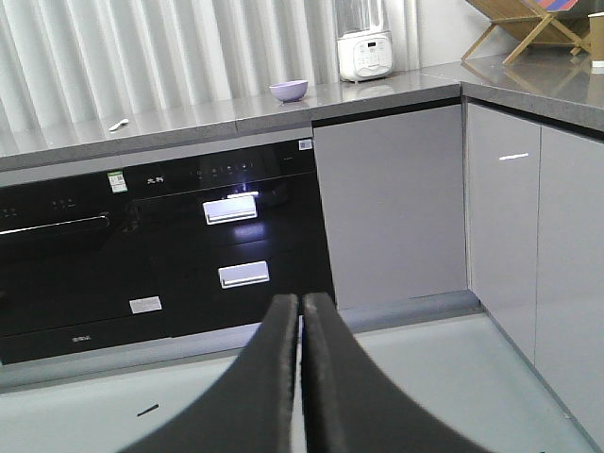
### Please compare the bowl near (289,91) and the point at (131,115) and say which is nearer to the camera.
the bowl near (289,91)

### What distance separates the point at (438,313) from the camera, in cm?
173.7 cm

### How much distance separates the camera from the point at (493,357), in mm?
1491 mm

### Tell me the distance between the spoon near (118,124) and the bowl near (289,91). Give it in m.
0.615 m

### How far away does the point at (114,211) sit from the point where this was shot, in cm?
150.0 cm

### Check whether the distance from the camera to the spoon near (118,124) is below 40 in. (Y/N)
N

